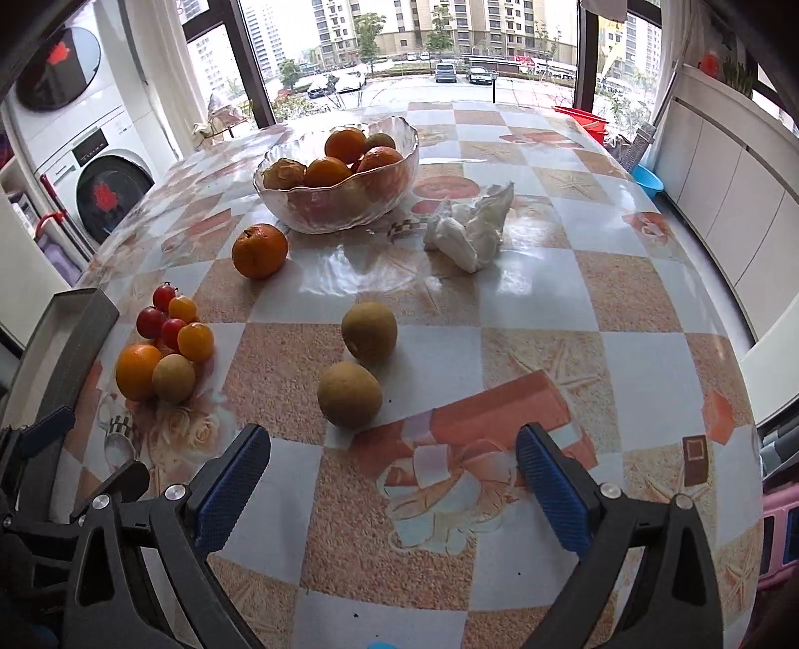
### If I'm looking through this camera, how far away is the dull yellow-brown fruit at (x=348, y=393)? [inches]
~4.5in

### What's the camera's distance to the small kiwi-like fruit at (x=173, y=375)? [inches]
~5.2in

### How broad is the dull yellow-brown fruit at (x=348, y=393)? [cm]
~2.6cm

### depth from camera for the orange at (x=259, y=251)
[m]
~0.168m

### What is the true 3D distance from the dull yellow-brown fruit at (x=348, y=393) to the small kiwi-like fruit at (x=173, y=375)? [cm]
~10.2cm

